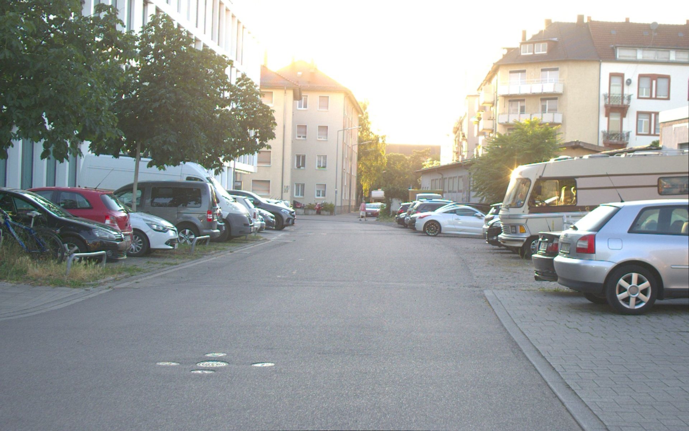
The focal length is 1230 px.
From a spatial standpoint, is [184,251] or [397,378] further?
[184,251]

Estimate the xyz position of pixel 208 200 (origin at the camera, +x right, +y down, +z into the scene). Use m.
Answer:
(-3.60, -0.29, 33.20)

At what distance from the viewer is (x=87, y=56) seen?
1983cm

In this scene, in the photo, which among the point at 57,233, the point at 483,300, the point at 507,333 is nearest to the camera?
the point at 507,333

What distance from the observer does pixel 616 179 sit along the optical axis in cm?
3110

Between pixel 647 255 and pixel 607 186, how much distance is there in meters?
16.3

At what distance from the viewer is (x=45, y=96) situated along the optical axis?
19.7 m

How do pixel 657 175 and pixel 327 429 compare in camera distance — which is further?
pixel 657 175

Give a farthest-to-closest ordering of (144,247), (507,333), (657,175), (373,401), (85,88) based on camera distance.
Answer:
(657,175)
(144,247)
(85,88)
(507,333)
(373,401)

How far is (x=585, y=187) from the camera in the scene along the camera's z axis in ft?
103

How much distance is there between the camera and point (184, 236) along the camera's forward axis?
28.6 m

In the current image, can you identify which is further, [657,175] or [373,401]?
[657,175]

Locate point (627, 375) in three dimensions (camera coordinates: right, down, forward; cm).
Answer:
(238, 137, 1029)

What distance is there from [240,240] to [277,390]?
27.2 m

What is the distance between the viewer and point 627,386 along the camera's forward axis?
31.9 ft

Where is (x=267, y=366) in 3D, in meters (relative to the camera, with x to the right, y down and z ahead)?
(-0.64, 1.33, 10.60)

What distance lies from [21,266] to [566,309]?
30.8ft

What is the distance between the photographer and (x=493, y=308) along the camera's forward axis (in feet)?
52.6

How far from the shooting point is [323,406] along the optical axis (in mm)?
8738

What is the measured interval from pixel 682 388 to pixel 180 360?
433 cm

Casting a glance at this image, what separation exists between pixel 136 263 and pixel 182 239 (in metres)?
4.58

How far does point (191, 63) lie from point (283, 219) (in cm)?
2082

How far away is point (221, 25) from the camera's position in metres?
73.6
